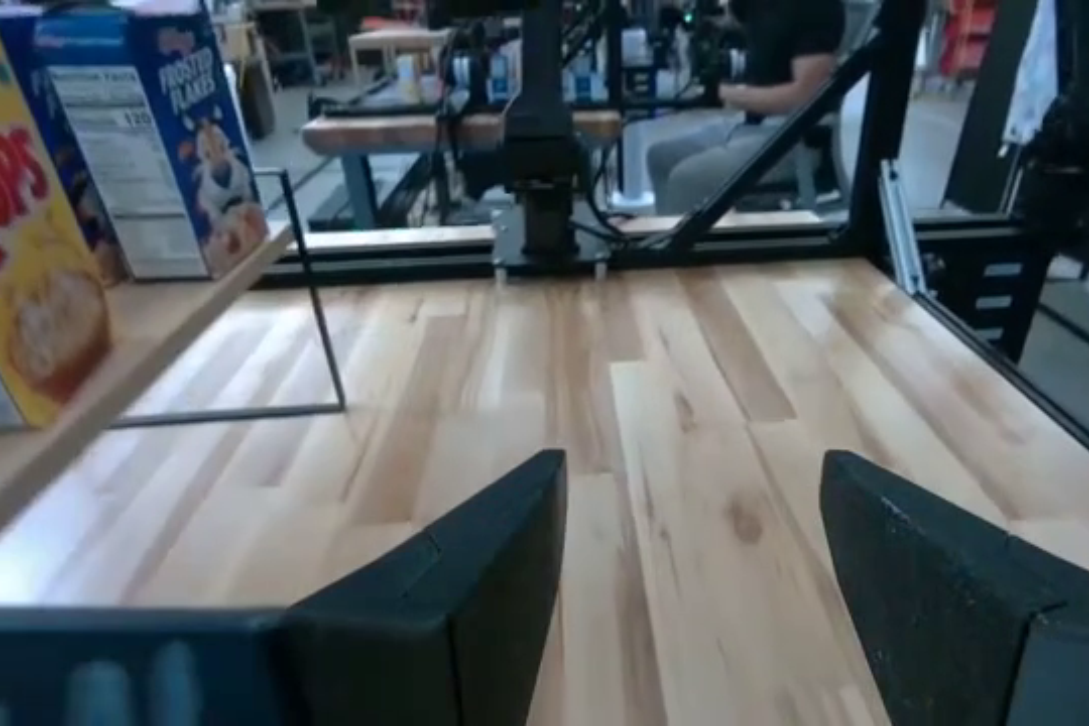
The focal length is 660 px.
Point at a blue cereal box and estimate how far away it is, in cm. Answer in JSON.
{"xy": [130, 57], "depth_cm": 27.9}
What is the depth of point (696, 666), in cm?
31.0
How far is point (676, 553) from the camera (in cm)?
37.2
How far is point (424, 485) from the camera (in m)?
0.424
